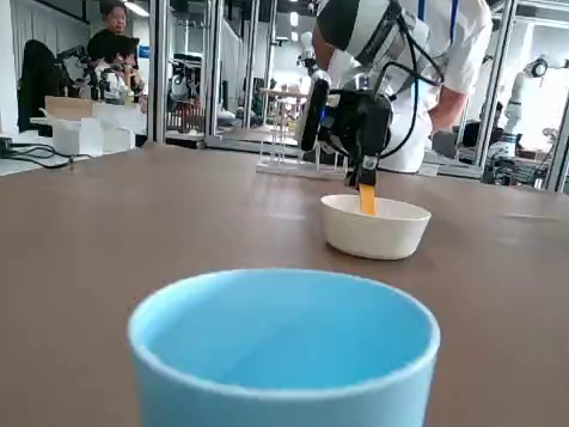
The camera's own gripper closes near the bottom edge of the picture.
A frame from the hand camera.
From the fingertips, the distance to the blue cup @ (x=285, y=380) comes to 0.02 m.
